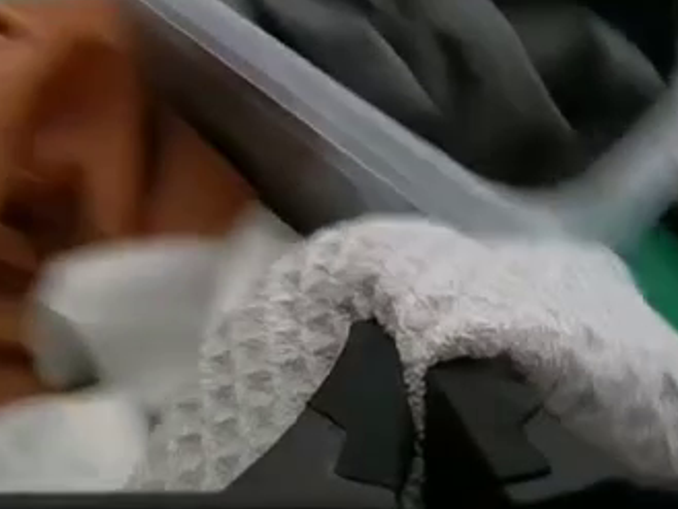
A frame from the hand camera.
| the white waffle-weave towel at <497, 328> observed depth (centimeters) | 9.0 |
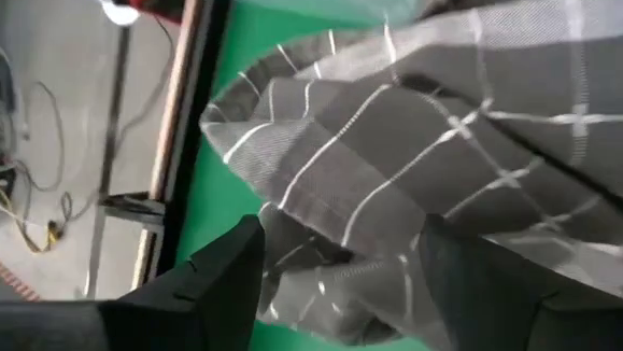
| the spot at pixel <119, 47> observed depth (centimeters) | 155.7 |
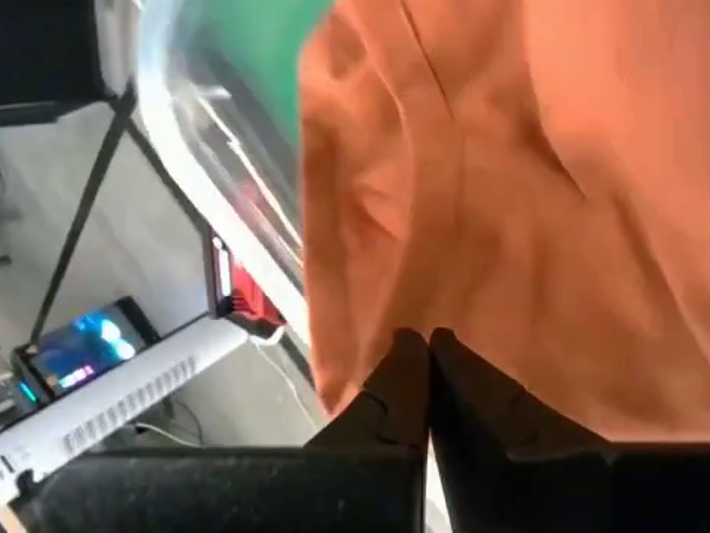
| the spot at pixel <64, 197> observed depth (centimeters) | 238.9 |
